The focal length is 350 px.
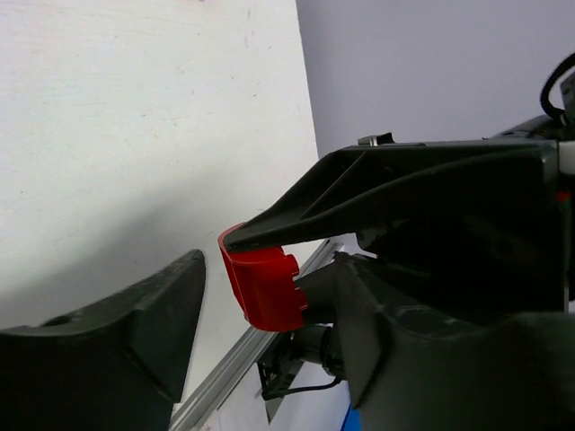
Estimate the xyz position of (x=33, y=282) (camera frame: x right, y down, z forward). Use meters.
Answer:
(-0.176, 0.045, 0.248)

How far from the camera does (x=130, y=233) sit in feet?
1.048

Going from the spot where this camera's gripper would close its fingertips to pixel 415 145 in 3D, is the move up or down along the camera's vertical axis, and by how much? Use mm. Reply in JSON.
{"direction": "up", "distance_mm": 47}

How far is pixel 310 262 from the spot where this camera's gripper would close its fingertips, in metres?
0.527

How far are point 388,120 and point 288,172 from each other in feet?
0.769

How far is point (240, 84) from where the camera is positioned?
18.25 inches

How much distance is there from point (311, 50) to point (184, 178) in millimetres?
440

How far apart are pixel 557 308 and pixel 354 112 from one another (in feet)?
2.009

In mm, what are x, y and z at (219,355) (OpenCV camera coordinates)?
(-76, 169, 436)

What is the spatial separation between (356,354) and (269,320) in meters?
0.053

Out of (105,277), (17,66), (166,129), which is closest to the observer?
(17,66)

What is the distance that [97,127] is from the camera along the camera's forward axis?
11.36 inches

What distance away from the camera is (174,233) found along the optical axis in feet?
1.205

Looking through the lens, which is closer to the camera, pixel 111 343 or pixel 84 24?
pixel 111 343

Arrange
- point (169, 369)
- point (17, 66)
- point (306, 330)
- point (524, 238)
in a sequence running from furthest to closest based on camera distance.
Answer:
point (306, 330)
point (17, 66)
point (524, 238)
point (169, 369)

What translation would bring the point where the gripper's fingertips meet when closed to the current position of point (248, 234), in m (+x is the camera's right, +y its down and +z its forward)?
(-0.009, -0.010, 0.004)

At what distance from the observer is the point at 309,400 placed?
67.5 centimetres

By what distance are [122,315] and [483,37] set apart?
67.7 cm

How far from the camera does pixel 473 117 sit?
0.607 meters

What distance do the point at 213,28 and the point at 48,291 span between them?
33.3 centimetres

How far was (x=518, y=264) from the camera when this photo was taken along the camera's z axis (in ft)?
0.432

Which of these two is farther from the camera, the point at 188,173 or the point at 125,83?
the point at 188,173

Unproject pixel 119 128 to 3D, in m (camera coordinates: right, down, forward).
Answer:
(-0.142, -0.079, 0.307)

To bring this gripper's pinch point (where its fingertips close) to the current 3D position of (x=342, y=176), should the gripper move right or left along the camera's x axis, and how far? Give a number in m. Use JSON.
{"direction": "right", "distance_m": 0.034}

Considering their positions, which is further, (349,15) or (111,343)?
(349,15)

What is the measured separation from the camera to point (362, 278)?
10.7cm

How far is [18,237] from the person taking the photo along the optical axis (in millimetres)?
239
